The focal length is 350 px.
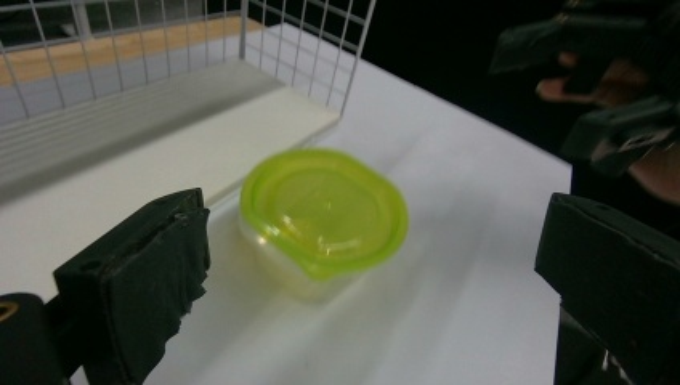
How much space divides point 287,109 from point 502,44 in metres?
0.23

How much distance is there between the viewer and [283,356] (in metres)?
0.20

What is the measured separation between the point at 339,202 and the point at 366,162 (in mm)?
143

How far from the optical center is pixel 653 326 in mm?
62

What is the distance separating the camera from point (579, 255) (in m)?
0.08

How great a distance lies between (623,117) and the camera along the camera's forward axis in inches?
6.29

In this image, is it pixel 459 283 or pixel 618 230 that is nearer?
pixel 618 230

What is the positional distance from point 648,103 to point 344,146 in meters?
0.25

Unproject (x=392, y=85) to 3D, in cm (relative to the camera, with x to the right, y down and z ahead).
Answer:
(7.7, -16.0, 52.0)

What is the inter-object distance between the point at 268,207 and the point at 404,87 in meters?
0.39

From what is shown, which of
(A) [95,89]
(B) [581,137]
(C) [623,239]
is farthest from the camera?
(A) [95,89]

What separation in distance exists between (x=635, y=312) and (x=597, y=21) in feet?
0.68

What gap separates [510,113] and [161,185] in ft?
2.07

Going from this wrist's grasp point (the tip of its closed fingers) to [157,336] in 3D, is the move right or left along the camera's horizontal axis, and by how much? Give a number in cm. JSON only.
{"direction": "left", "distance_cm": 4.6}

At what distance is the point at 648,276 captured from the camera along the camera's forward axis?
63 mm

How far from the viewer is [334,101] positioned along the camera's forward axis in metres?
0.43

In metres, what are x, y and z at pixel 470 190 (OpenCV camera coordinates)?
(0.141, -0.003, 0.376)

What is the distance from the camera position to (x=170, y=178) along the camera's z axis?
0.26m

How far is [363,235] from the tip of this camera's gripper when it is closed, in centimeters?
10.1

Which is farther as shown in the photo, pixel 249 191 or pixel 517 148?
pixel 517 148

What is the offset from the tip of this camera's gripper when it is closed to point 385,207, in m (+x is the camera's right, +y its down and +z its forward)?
(0.021, 0.002, 0.119)

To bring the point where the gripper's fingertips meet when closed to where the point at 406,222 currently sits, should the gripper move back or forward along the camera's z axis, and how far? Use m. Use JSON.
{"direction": "forward", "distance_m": 0.110}

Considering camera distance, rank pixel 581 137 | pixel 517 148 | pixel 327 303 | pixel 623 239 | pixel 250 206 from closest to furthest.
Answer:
pixel 623 239 < pixel 581 137 < pixel 250 206 < pixel 327 303 < pixel 517 148

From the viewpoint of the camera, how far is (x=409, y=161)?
386 mm

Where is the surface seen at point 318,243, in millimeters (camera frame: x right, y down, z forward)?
(-13, 29, 199)

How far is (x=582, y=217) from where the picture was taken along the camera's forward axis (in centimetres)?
7.6

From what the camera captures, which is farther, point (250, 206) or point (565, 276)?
point (250, 206)
